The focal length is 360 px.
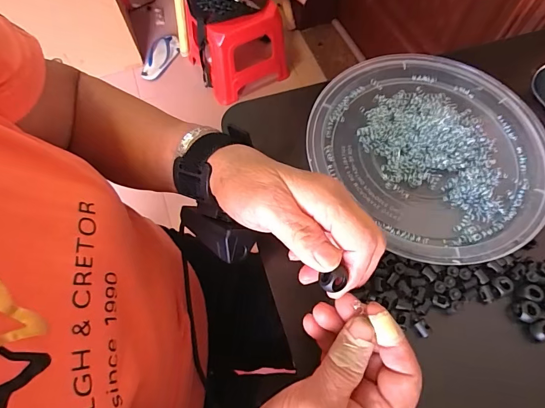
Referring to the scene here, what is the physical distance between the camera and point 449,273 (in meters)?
0.305

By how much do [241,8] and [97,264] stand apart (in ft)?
3.758

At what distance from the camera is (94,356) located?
219 millimetres

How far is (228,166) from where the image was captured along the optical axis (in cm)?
23.7

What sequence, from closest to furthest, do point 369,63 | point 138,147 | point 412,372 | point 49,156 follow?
1. point 412,372
2. point 49,156
3. point 138,147
4. point 369,63

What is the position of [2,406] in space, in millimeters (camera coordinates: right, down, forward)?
(-123, 92, 167)

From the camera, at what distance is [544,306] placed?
0.307 metres

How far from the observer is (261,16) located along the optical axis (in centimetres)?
115.8

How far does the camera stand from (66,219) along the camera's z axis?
8.81 inches

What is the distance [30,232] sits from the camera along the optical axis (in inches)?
8.02

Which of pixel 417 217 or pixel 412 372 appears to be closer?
pixel 412 372

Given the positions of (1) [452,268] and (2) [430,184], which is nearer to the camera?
(1) [452,268]

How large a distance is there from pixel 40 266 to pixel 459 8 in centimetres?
110.2

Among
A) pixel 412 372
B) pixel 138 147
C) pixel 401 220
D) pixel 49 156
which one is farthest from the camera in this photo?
pixel 401 220

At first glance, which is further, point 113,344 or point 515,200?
point 515,200

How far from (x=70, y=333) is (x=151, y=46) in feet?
5.089

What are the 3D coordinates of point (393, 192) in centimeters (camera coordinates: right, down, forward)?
(11.8, -1.1, 34.8)

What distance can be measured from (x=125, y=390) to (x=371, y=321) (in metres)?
0.163

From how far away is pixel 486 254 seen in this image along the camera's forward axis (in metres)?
0.310

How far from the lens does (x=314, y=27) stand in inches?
60.31

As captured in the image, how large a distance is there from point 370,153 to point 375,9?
1135mm

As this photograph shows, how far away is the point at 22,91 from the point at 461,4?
1045mm

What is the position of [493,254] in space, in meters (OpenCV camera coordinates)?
(0.191, 0.044, 0.310)
